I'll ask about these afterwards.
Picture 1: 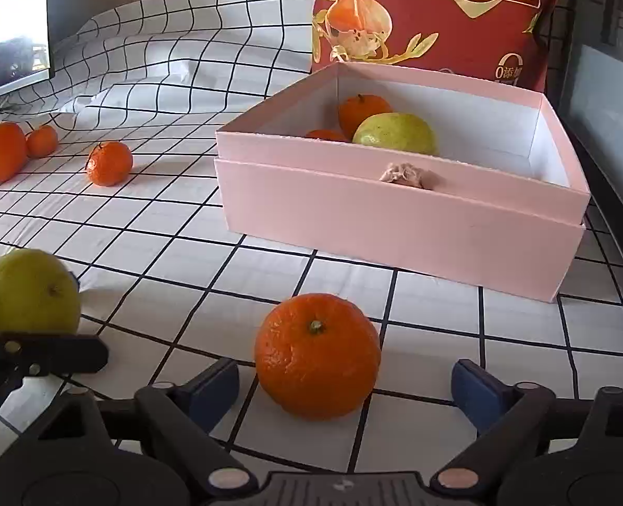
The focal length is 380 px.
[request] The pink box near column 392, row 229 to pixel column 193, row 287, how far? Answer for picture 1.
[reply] Around 111 mm
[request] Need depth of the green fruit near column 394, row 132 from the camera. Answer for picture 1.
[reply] Around 224 mm
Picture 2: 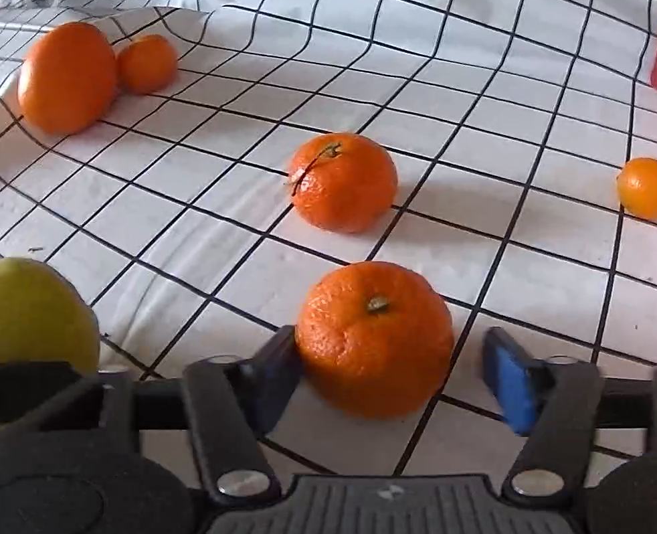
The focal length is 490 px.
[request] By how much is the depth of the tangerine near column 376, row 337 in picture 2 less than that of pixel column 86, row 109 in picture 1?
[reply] 351 mm
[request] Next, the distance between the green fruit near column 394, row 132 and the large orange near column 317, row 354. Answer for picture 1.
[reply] Around 154 mm
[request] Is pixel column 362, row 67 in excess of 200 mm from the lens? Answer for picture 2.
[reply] Yes
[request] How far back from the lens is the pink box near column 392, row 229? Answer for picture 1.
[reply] Around 194 mm
